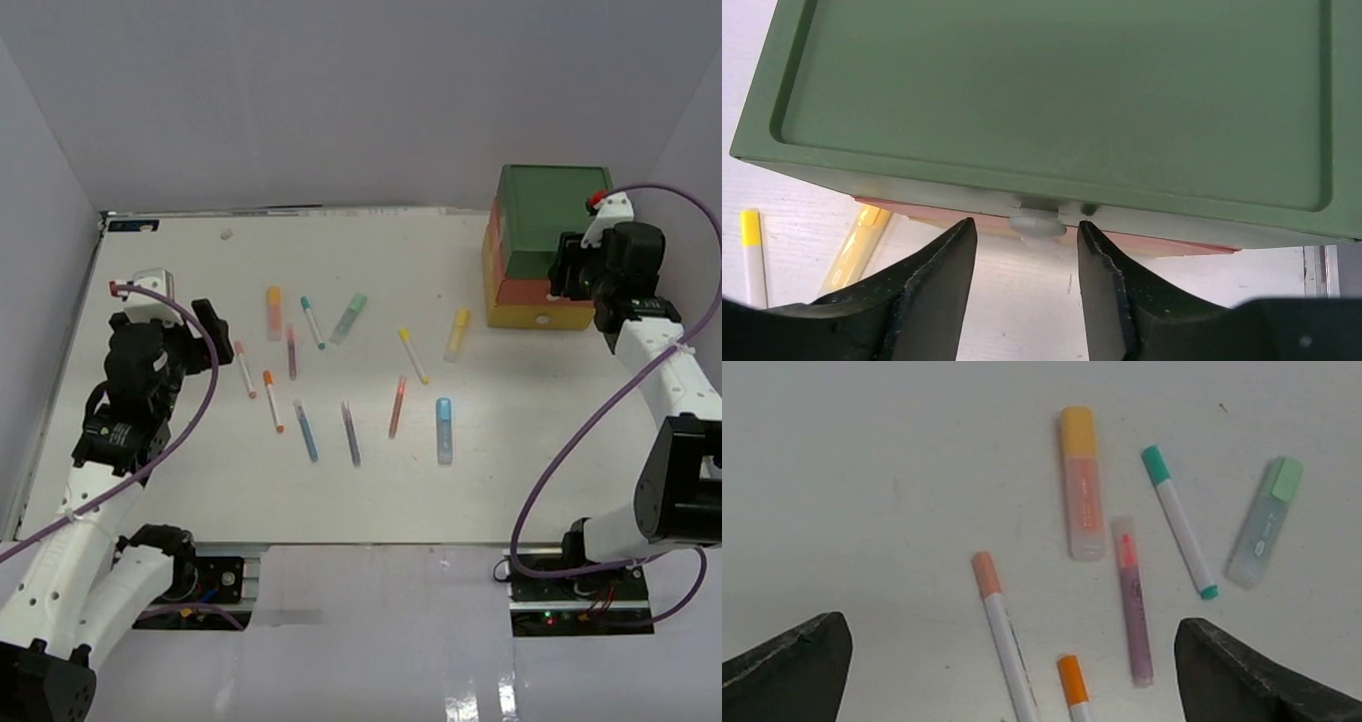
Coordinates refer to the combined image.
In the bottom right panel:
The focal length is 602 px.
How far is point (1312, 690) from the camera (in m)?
0.095
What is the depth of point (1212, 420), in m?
0.485
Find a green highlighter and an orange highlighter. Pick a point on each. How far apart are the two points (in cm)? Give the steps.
Green highlighter: pixel (1266, 519), depth ≈ 44.1 cm
Orange highlighter: pixel (1079, 482), depth ≈ 42.4 cm
Offset in the image plane ≈ 14.1 cm
Depth offset = 44.1 − 42.4 = 1.7 cm
Straight-line distance = √(offset in the image plane² + depth offset²) = √(14.1² + 1.7²) = 14.2 cm
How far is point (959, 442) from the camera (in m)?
0.436
